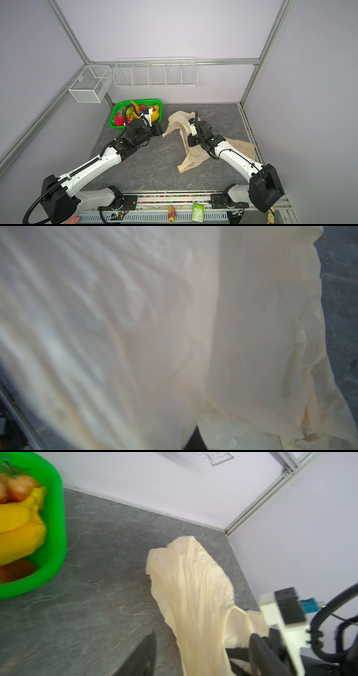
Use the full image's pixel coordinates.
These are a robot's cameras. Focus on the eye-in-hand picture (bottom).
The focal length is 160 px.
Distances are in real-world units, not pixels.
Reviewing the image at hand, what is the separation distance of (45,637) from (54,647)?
0.02 m

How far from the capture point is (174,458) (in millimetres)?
460

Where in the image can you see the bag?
(197, 601)

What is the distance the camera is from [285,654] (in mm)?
204

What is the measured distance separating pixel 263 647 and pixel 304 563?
0.67 meters

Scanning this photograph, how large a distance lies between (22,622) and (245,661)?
34.0 cm

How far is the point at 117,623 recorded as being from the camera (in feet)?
1.12

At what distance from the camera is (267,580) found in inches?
26.77

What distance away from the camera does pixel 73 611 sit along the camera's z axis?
1.037ft

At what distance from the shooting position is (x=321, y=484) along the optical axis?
523 mm

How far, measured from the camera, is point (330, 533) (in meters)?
0.50

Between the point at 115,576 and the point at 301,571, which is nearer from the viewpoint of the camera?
the point at 115,576

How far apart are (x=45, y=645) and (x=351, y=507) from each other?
867mm

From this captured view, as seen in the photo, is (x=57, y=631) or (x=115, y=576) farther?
(x=115, y=576)

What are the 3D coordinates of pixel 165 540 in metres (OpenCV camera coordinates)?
(-0.041, -0.077, 0.533)

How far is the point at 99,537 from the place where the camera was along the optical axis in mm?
414

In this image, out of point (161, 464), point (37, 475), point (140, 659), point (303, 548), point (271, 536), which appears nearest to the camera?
point (140, 659)

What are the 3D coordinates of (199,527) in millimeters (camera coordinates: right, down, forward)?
(95, -151, 683)
